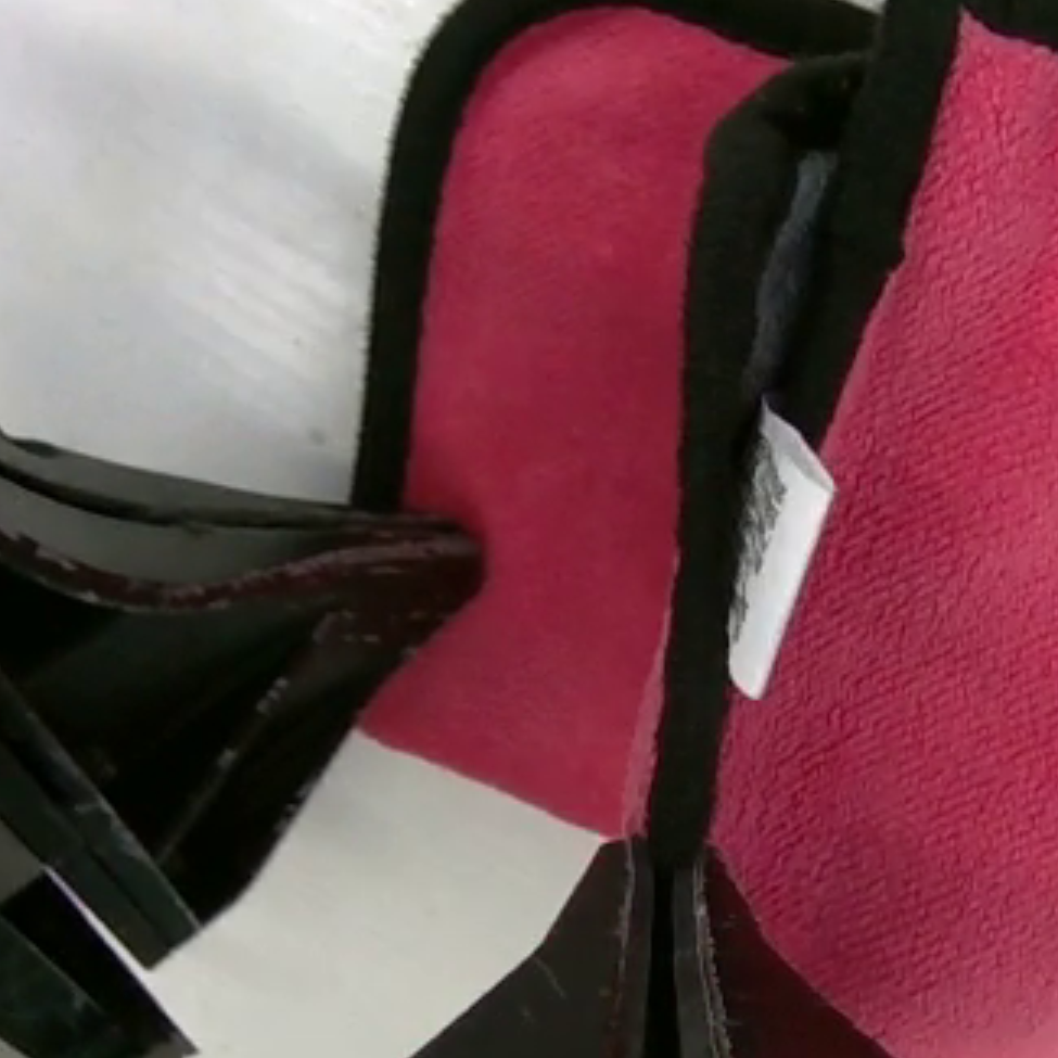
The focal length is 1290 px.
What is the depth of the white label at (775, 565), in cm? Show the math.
True size ≈ 2.7 cm
Edges: (751, 694), (800, 438)
Size in pixels = √((800 − 751)² + (694 − 438)²) = 261 px
Distance = focal length × true size / size in pixels = 1290 × 2.7 / 261 = 13.3 cm
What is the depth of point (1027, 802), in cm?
16.8
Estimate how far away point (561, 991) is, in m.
0.10
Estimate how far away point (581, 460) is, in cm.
21.3
